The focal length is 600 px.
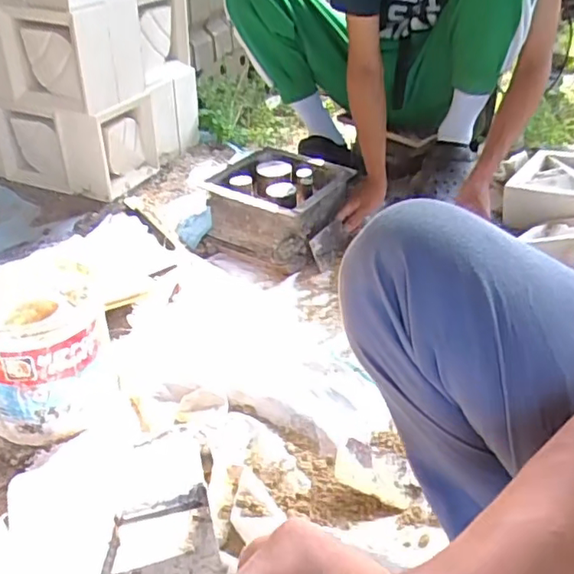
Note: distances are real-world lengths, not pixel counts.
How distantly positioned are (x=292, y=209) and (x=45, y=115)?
564 mm

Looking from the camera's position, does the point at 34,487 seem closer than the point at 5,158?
Yes

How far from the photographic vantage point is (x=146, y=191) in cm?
134.9

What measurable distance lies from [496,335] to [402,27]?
43.38 inches

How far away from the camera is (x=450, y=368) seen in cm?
40.5

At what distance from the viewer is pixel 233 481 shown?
0.742 metres

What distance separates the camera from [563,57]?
1.994 meters

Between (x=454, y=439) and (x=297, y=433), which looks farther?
(x=297, y=433)

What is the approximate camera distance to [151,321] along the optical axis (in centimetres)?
100.6

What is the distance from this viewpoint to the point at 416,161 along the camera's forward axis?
1510mm

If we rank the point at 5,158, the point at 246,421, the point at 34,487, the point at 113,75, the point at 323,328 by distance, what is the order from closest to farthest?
the point at 34,487 → the point at 246,421 → the point at 323,328 → the point at 113,75 → the point at 5,158

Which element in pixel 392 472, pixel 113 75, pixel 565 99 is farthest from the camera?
pixel 565 99

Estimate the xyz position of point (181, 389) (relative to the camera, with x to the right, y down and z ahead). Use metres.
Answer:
(-0.152, 0.149, 0.862)

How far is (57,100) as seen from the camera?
1.188 metres

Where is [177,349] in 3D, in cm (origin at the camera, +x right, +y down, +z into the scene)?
(-17.4, 9.9, 94.3)

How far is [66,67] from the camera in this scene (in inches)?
44.49

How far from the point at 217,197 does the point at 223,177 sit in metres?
0.058

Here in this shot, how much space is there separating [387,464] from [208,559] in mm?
257

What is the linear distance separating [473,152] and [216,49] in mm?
728

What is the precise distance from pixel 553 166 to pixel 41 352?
3.790ft

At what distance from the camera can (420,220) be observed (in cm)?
41.6

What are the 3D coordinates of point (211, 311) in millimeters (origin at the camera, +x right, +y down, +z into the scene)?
(-131, 43, 1032)

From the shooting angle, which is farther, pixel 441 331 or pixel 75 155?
pixel 75 155
